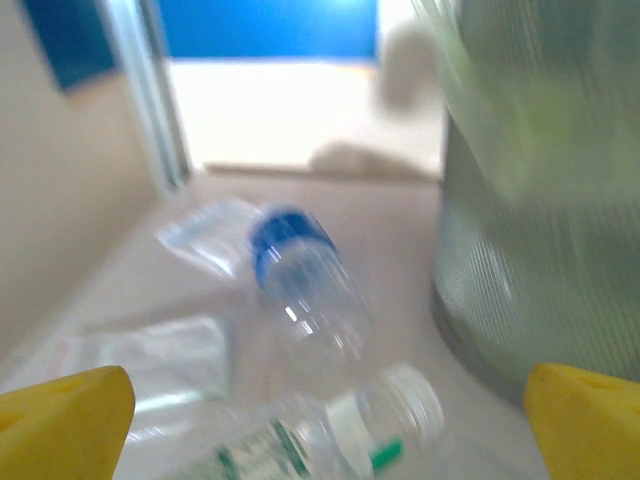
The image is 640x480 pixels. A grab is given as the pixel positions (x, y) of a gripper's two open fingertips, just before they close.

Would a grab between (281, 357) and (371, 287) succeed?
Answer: No

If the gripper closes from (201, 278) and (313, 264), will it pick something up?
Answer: No

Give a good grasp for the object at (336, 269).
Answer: [[238, 270], [349, 259]]

